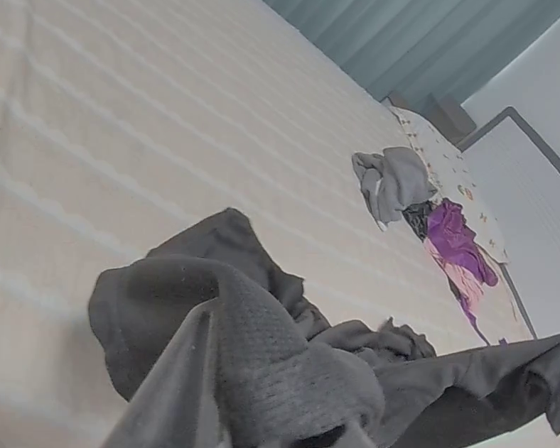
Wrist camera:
Give the 3D distance separating pixel (x=313, y=26) and pixel (x=438, y=294).
A) 2287 mm B) 3791 mm C) 1380 mm
C
How much more depth does pixel (x=313, y=26) have than pixel (x=161, y=50)?
A) 516 mm B) 246 mm C) 1083 mm
C
Based on this photo, what's the distance between pixel (x=332, y=79) and pixel (x=271, y=214)?
A) 907 mm B) 1547 mm C) 532 mm
A
Estimate the camera's range to pixel (x=3, y=37).
A) 2945 mm B) 1382 mm C) 304 mm D) 649 mm
C
Is pixel (x=111, y=104) in excess of 200 mm from the lens?
A) Yes B) No
A
Which of pixel (x=271, y=214) and pixel (x=438, y=294) is at the front, depth-wise?
A) pixel (x=438, y=294) B) pixel (x=271, y=214)
B
